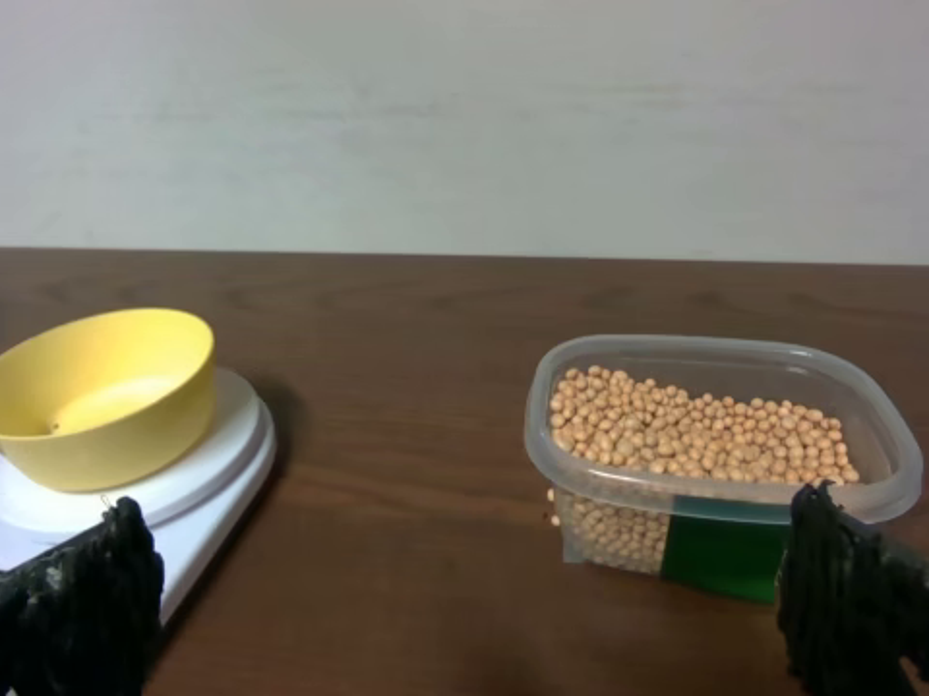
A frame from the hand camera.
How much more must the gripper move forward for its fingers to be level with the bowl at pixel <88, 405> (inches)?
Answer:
The bowl at pixel <88, 405> is 9.2 inches ahead.
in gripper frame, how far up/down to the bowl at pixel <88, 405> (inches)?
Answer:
The gripper should go 4.2 inches down.
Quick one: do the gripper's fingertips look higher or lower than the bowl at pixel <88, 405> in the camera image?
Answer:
The gripper's fingertips are lower in the camera image.
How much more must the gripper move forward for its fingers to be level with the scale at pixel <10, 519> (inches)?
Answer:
The scale at pixel <10, 519> is 6.7 inches ahead.
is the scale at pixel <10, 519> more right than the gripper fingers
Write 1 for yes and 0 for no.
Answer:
0
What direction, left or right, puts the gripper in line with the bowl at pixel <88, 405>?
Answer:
Left.
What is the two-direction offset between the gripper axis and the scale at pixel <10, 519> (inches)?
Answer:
You'd move 8.8 inches left and 5.3 inches down.
